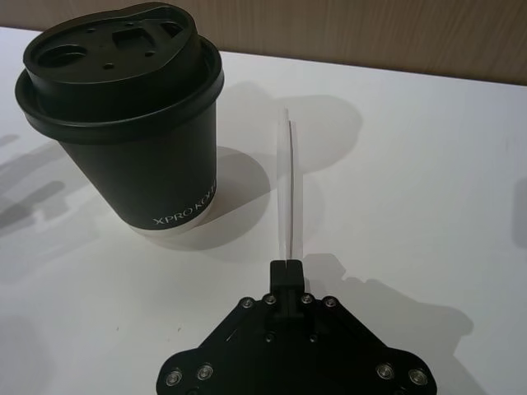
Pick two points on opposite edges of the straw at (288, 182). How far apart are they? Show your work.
Real span ~ 1.8 cm
Edges: (277, 182), (302, 182)
Apparent span = 302 - 277 = 25 px
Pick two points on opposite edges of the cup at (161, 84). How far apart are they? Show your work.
Real span ~ 8.5 cm
Edges: (78, 165), (207, 40)
Apparent span = sqrt((207 - 78)**2 + (165 - 40)**2) = 180 px
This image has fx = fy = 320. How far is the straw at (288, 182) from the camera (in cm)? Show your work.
Depth = focal length * real span / apparent span = 320 * 1.8 / 25 = 23.0 cm
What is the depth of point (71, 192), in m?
0.226
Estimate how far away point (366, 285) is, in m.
0.183
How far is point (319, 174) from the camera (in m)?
0.240
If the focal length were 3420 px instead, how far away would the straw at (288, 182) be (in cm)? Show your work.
Depth = focal length * real span / apparent span = 3420 * 1.8 / 25 = 246.2 cm
